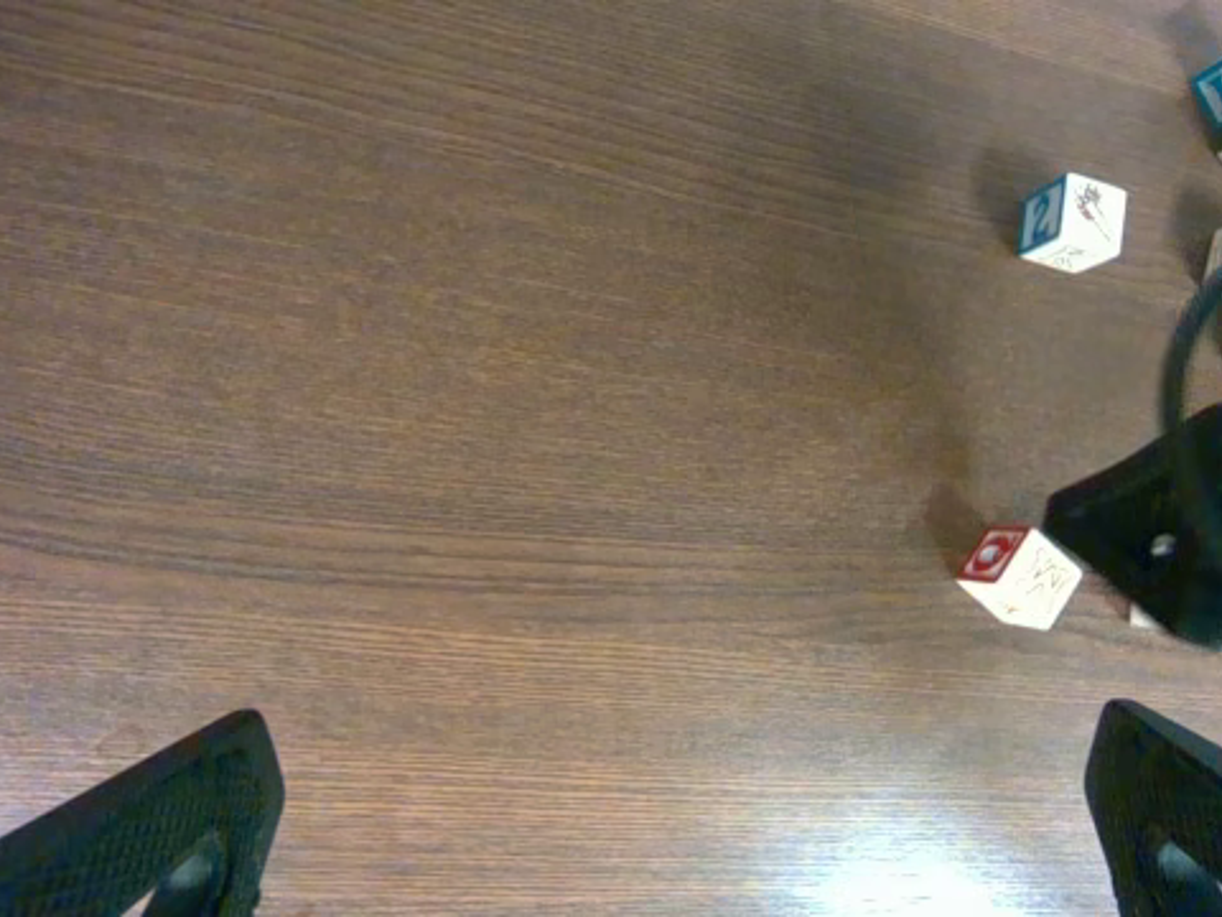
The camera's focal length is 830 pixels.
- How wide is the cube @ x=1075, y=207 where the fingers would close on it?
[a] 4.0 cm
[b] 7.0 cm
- [a] 4.0 cm
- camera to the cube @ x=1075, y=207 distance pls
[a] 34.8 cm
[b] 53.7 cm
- [a] 34.8 cm
